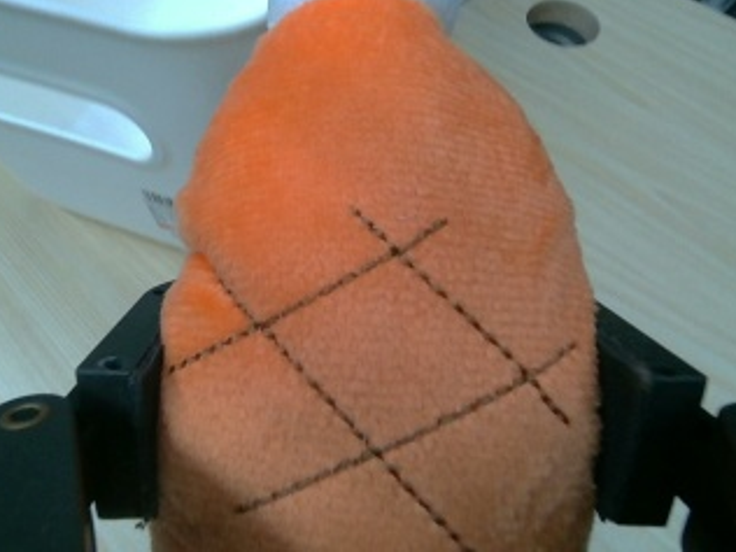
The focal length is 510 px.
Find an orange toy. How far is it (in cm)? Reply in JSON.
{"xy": [378, 282], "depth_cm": 6.6}
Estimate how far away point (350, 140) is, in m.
0.069
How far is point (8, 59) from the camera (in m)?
0.162
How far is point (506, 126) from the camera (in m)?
0.072
